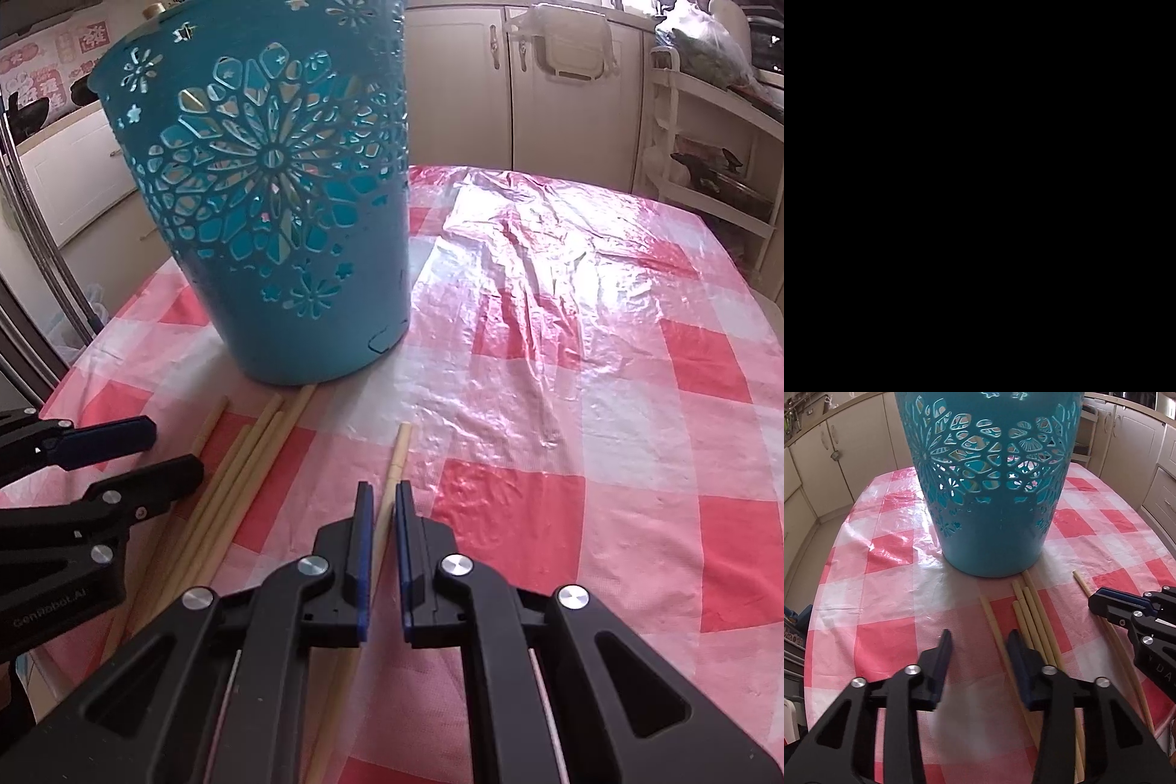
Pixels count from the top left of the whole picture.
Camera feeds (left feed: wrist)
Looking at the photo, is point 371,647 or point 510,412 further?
point 510,412

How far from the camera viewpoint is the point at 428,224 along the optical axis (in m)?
0.248

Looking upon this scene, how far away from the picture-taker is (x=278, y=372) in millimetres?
152

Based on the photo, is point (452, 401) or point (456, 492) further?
point (452, 401)

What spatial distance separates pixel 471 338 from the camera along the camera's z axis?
168mm

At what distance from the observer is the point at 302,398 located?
15.5 cm

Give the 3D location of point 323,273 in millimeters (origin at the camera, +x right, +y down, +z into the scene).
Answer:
(-23, -40, 120)

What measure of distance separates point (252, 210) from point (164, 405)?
121mm

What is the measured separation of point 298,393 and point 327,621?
0.110 m

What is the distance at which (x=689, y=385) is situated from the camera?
0.135 meters

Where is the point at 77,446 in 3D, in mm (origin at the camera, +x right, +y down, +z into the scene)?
(-137, 22, 117)

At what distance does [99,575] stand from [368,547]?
0.241 feet

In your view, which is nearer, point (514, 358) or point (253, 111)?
point (253, 111)

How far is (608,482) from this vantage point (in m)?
0.114

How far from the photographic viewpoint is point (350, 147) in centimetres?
9.3

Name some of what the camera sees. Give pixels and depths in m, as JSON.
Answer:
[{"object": "blue basket", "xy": [278, 241], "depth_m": 0.106}]

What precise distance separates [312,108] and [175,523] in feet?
0.499

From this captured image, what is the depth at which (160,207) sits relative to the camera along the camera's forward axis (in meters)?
0.095
